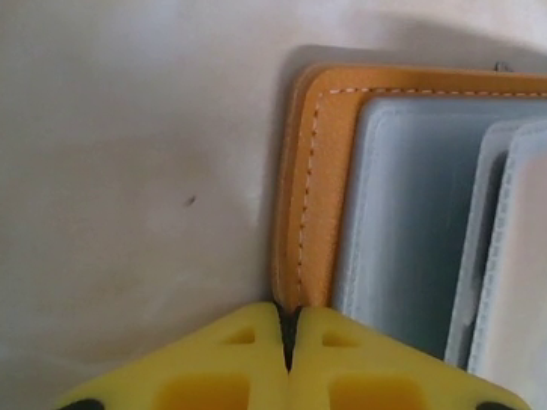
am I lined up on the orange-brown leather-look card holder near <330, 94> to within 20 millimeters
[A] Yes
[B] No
[B] No
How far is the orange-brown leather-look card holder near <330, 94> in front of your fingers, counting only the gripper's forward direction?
9 millimeters
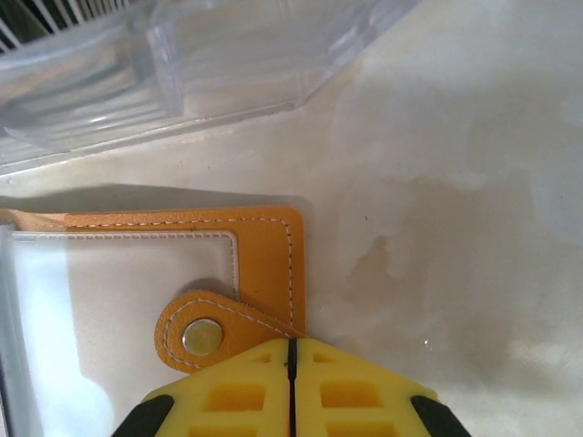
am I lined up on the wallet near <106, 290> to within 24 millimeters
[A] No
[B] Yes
[A] No
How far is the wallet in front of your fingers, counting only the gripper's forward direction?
9 millimeters
